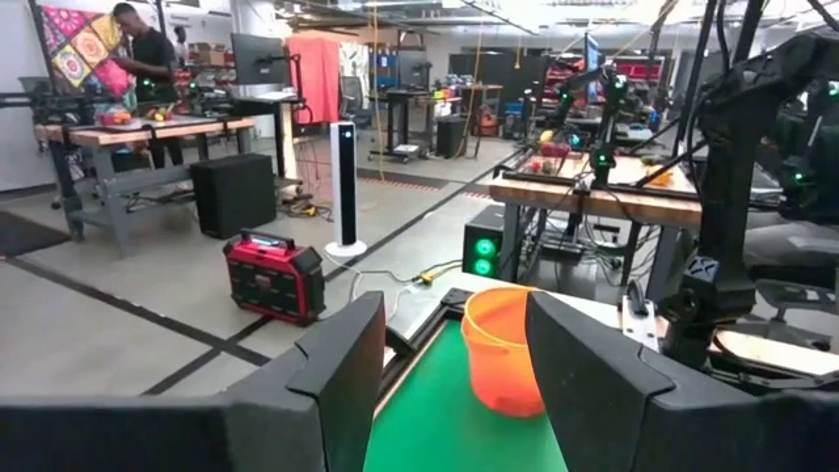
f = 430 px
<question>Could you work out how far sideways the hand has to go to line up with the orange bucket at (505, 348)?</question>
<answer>Should be 8.2 cm right.</answer>
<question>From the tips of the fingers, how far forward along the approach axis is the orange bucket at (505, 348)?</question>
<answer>The orange bucket at (505, 348): 31.0 cm.</answer>
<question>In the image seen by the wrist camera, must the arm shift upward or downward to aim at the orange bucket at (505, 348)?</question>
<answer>Shift down, then it points at the orange bucket at (505, 348).</answer>
